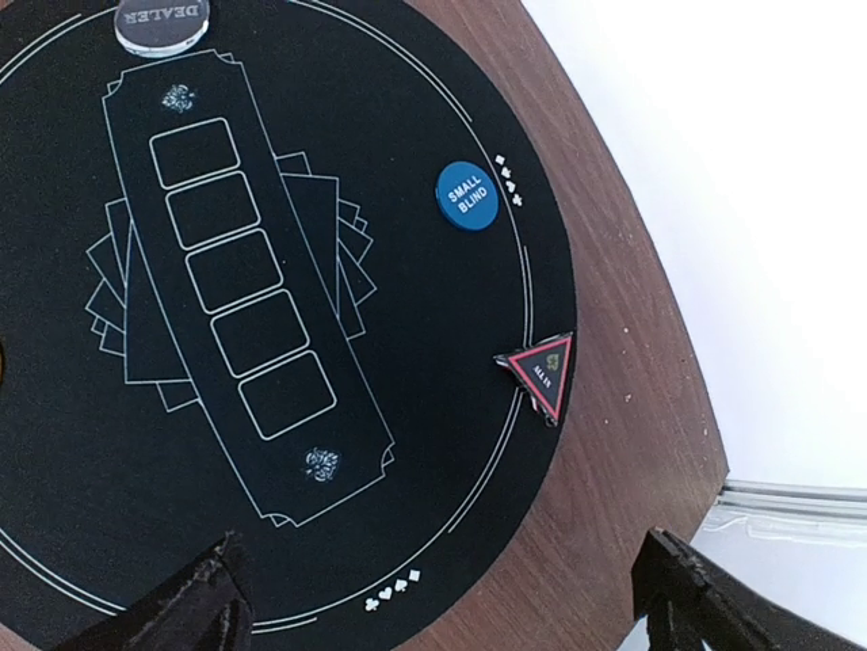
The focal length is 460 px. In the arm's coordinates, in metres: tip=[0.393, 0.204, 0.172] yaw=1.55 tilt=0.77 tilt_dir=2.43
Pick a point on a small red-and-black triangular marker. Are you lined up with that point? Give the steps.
Small red-and-black triangular marker: pixel (539, 366)
Where the gripper would land if lowered vertically: (290, 466)
Gap right in the image ≈ 0.163 m
Gap up in the image ≈ 0.054 m
Image right, in the arm's axes = (cos(yaw), sin(yaw)) = (cos(1.55), sin(1.55)) = (0.021, 1.000)
Image up, in the arm's axes = (-sin(yaw), cos(yaw)) = (-1.000, 0.021)
Move = gap right * image right + gap up * image up = 0.163 * (0.021, 1.000) + 0.054 * (-1.000, 0.021) = (-0.051, 0.164) m
New position = tip + move = (0.393, 0.204) + (-0.051, 0.164) = (0.342, 0.368) m
Distance to move = sqrt((-0.051)^2 + 0.164^2) = 0.172 m
Lined up (within 0.02 m)? 0.172 >= 0.02, so no
